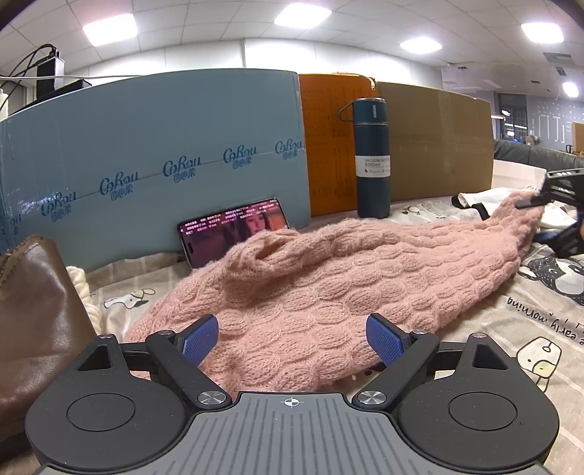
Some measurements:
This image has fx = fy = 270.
Who's closer to the camera, the spot at (127, 251) or the spot at (412, 111)?

the spot at (127, 251)

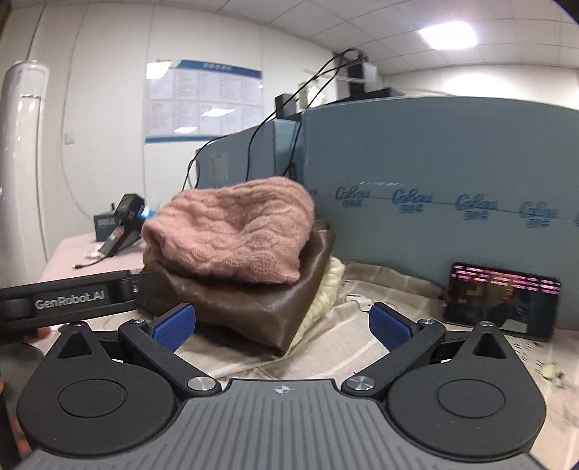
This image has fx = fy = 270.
Who's closer to the camera, the spot at (392, 235) or the spot at (131, 65)?

the spot at (392, 235)

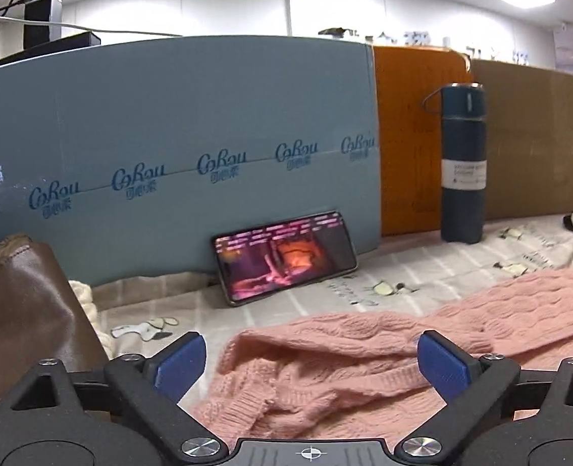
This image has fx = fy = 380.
Who's closer to the camera, the spot at (121, 25) or the spot at (472, 50)?

the spot at (121, 25)

